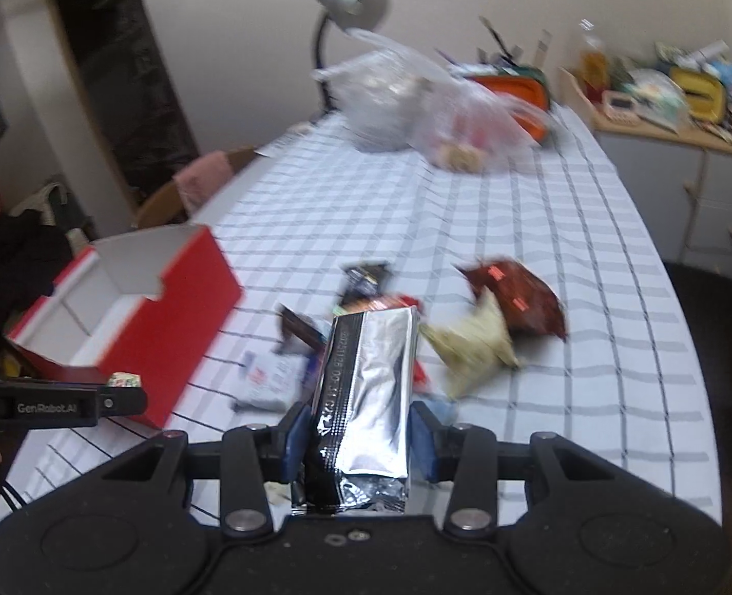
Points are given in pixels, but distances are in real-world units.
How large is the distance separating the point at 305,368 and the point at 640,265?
0.385 m

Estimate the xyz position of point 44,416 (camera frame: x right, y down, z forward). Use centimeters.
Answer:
(-14.3, 5.1, 11.9)

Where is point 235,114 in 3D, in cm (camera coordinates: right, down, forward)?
(-44.5, -63.9, 116.4)

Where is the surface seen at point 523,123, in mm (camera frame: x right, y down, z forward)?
(267, -298, 562)

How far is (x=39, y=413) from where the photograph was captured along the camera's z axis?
4.60 inches

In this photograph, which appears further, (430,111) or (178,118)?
(178,118)

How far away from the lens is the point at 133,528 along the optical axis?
0.045 m

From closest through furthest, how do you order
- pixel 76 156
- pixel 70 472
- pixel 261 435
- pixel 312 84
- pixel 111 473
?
pixel 111 473, pixel 261 435, pixel 70 472, pixel 312 84, pixel 76 156

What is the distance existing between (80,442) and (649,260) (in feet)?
2.309

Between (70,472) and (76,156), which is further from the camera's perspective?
(76,156)

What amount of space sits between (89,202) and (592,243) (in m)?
2.295

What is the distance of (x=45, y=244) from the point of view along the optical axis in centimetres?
136.8

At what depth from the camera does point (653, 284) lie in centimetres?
33.2

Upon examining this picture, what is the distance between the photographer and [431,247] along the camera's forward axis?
45.0cm

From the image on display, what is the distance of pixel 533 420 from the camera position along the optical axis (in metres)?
0.264

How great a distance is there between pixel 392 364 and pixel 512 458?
0.226ft

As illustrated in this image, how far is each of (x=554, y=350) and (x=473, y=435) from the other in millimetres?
259

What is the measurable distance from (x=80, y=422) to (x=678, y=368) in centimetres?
43.5

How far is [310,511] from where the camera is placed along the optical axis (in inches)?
4.36

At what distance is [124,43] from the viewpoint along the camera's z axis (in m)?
2.260

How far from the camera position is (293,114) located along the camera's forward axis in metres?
1.123

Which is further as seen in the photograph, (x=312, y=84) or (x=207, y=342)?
(x=312, y=84)

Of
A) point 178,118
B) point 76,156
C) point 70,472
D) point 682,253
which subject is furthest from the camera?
point 178,118
